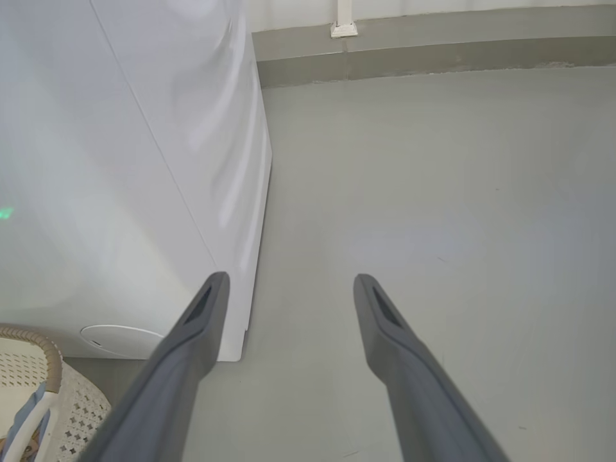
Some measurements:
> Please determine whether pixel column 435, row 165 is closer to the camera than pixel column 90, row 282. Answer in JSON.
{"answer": false}
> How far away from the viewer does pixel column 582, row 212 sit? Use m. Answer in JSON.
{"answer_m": 0.467}
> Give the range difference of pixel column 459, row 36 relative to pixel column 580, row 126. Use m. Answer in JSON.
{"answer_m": 0.149}
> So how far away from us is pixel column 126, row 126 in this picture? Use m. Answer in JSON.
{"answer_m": 0.157}
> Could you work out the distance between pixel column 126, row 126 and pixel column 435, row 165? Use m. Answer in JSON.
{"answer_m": 0.521}
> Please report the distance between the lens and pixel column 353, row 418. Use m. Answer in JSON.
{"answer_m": 0.318}
